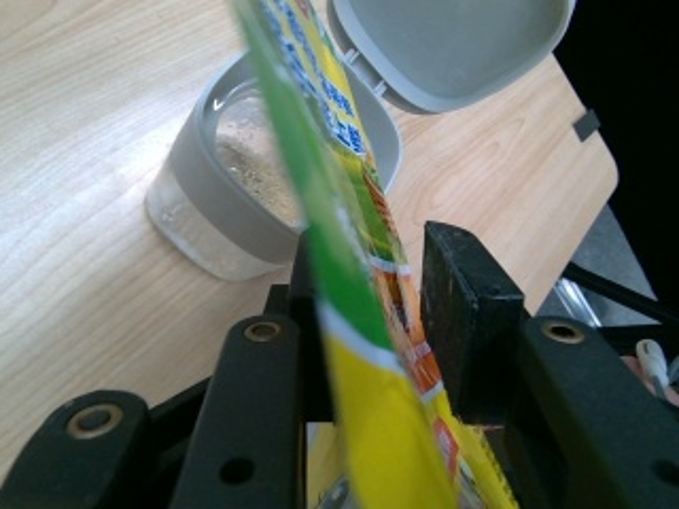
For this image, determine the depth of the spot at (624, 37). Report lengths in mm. Estimated at 1029 mm.
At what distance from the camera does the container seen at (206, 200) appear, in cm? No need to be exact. Close to 17 cm.
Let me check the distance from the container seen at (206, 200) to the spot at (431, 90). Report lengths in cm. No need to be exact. 10 cm
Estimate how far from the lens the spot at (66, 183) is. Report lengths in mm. I'd say 217 mm.
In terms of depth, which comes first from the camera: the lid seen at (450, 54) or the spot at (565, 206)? The lid seen at (450, 54) is nearer the lens.
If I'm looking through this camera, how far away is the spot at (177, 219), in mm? Estimated at 207 mm.
